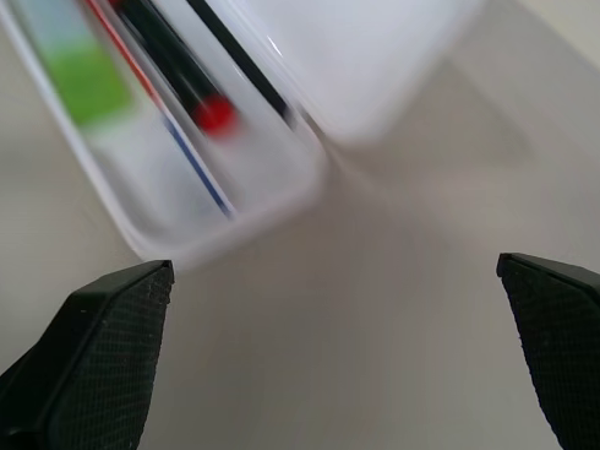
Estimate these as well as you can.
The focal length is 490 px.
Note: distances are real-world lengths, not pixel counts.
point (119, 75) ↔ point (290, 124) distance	9 centimeters
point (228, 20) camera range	25 centimeters
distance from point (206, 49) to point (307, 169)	9 centimeters
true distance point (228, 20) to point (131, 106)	7 centimeters
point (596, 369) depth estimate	7 centimeters
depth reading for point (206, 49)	25 centimeters
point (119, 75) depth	24 centimeters
